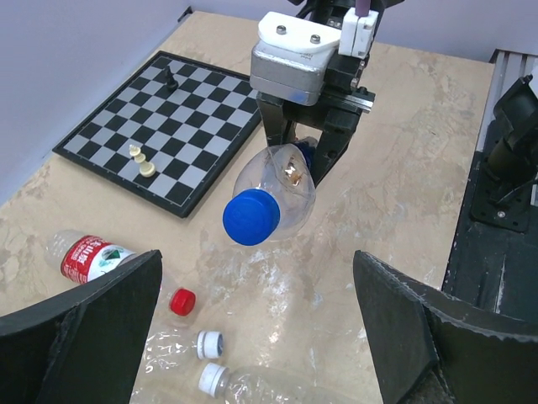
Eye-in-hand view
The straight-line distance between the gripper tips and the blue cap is 47 mm.
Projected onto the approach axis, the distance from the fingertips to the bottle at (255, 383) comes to 8 mm.
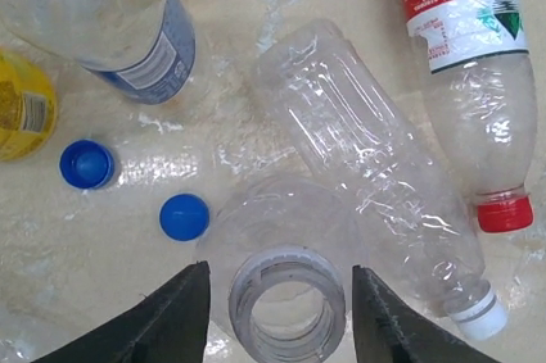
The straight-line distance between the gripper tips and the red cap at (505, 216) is 194 mm.
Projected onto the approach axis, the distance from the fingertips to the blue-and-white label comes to 98 mm.
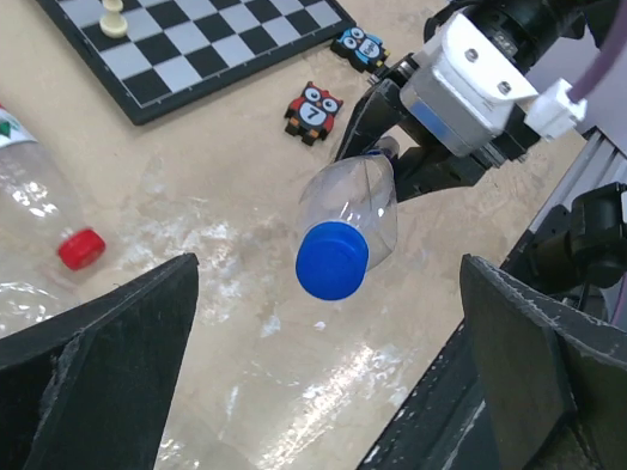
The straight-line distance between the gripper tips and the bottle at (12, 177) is 324 mm.
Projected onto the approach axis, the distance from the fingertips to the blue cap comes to 27 mm.
